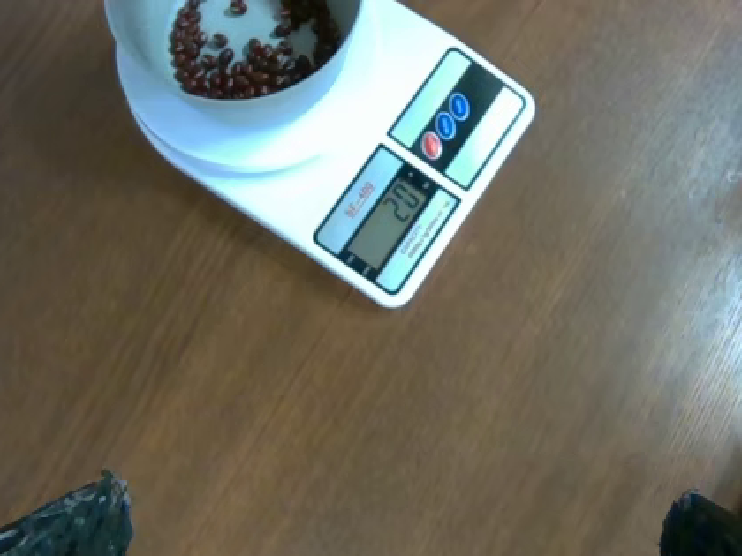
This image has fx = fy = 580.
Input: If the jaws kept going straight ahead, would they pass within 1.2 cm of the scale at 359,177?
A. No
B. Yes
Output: A
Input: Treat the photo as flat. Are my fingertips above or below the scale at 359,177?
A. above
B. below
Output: B
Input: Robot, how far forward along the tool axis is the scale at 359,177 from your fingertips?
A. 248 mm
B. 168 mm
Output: A
